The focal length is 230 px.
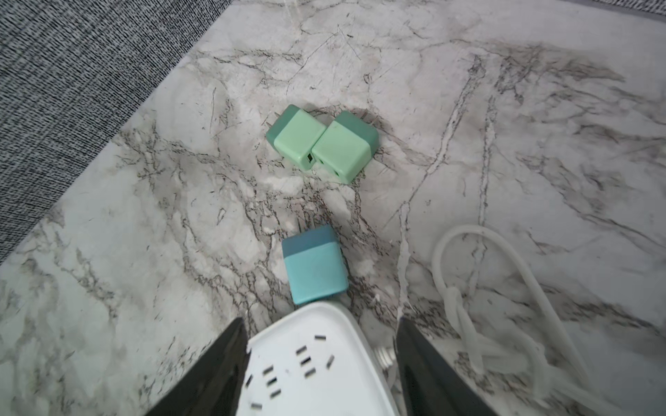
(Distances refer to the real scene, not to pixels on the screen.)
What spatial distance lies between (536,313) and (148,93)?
489 mm

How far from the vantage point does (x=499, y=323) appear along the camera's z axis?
0.155 metres

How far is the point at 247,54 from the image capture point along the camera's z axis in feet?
0.990

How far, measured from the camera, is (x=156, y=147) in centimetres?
28.3

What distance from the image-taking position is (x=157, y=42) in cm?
31.7

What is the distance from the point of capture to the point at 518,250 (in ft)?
0.543

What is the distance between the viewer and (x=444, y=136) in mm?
205

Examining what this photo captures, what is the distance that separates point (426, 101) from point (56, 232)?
436 mm

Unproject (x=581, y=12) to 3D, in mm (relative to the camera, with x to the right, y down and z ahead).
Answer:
(235, -161, 211)

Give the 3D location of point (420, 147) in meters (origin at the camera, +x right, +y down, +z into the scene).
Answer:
(0.085, -0.045, 0.207)

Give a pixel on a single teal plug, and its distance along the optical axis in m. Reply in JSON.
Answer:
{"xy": [314, 266], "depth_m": 0.168}

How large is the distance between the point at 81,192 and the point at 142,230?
121 mm

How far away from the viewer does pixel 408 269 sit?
179mm

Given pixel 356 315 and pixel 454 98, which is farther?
pixel 454 98

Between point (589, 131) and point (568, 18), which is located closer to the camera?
point (589, 131)

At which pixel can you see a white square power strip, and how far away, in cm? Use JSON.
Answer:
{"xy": [306, 360], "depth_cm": 14.5}

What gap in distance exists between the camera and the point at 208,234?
0.228m

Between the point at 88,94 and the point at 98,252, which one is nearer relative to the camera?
the point at 98,252

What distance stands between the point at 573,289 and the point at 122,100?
1.665 feet
